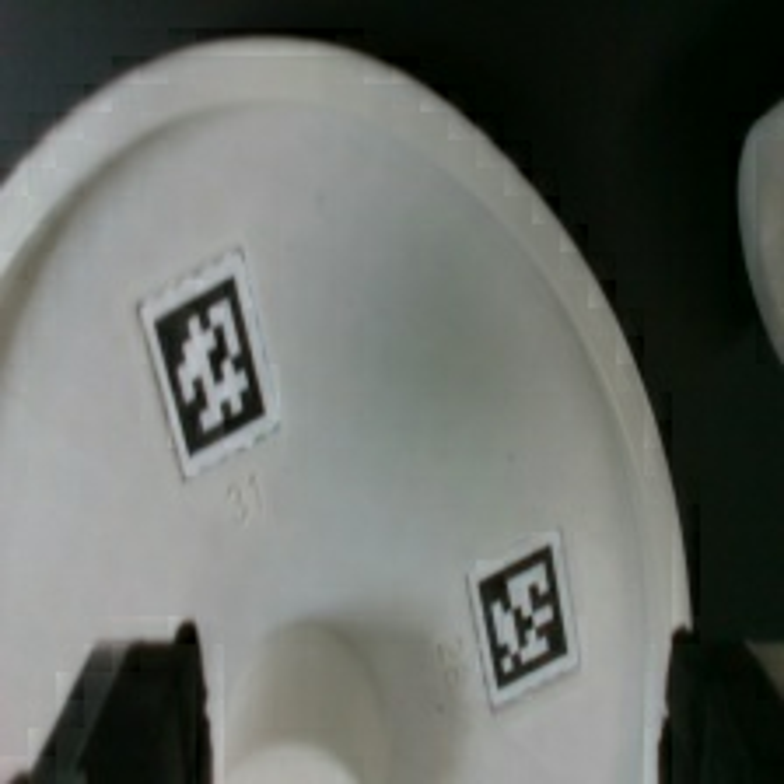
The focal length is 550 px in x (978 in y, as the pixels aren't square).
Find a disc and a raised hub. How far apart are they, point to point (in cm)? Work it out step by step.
Disc: at (351, 316), depth ≈ 12.9 cm
Raised hub: at (334, 684), depth ≈ 13.9 cm
Offset across the image ≈ 5.1 cm
Depth offset = 13.9 - 12.9 = 1.0 cm
Straight-line distance = √(offset across the image² + depth offset²) = √(5.1² + 1.0²) = 5.2 cm
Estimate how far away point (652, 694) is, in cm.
14.5
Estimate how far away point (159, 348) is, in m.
0.13
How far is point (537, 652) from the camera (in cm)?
14.9
